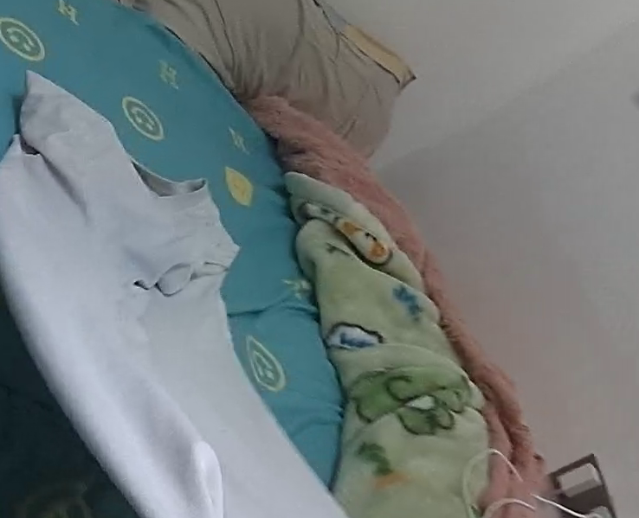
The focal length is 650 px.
Find how much deeper point (459, 51) is than point (352, 375) in this image. Give it in mm. A rough figure will do. Leave out the unit.
Answer: 663
Can you see whether point (591, 78) or point (225, 121) is farther from the camera?
Answer: point (591, 78)
Is it more than 1000 mm from the camera to point (242, 308)? (yes/no)
Answer: no
